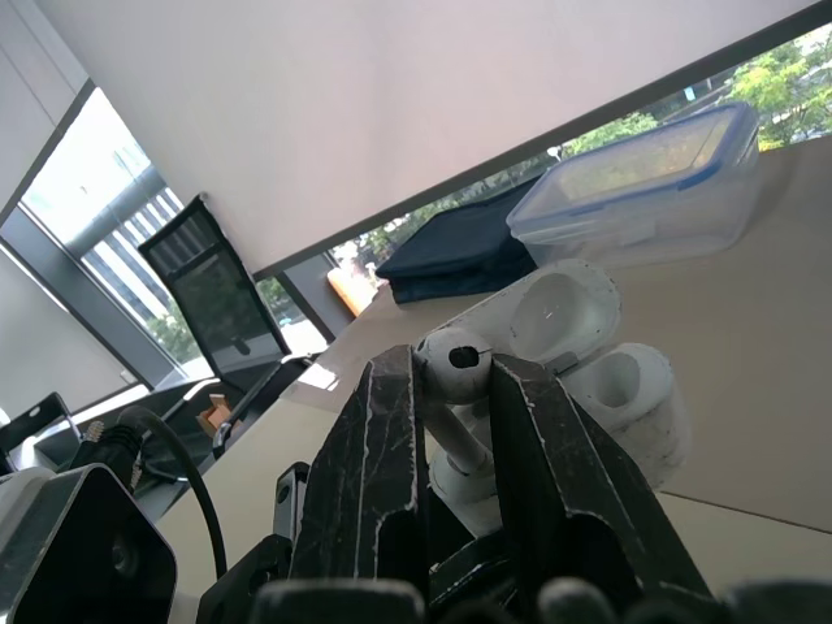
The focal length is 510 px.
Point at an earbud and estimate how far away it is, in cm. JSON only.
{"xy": [451, 369], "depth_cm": 9.6}
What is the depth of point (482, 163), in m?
0.896
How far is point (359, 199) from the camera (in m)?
1.071
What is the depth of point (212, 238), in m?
1.278
